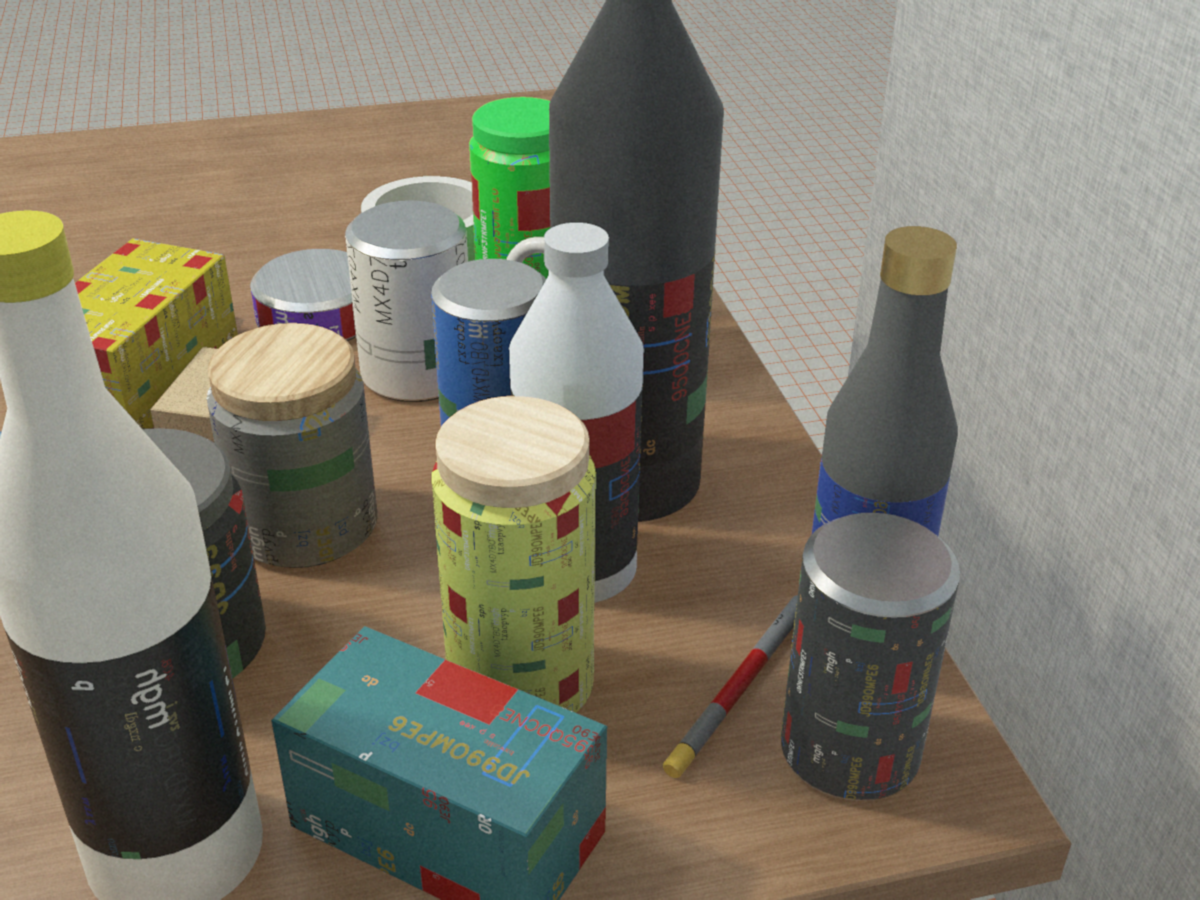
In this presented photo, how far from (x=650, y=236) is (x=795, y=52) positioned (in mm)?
2889

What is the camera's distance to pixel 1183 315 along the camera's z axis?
1.01m

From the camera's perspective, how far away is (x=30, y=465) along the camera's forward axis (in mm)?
470

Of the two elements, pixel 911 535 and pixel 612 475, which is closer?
pixel 911 535

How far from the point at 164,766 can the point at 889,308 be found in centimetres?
34.9

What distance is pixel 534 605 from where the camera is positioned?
621 mm

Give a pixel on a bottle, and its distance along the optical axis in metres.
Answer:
[112, 606], 0.489 metres

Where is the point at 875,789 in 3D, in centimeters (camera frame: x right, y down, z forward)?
(12.4, 15.3, 63.4)

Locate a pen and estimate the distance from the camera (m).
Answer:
[730, 692], 0.684 m

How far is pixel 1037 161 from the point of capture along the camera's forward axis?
1173 mm

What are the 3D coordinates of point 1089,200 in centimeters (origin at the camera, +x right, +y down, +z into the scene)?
(38.6, -19.7, 110.7)

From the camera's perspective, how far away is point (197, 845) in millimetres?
572

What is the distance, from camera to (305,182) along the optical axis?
116.4 cm

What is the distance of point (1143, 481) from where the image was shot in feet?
3.57

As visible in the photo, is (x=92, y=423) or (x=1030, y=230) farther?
(x=1030, y=230)

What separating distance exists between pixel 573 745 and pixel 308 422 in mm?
238

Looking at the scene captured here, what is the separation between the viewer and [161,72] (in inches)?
129.04

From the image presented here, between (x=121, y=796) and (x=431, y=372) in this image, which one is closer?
(x=121, y=796)

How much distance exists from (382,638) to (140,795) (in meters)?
0.13
